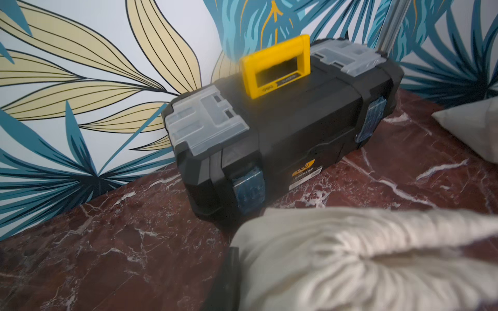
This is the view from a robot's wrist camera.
Prompt: the toolbox at pixel (261, 128) less than 10 inches from the end effector fingertips
Response: Yes

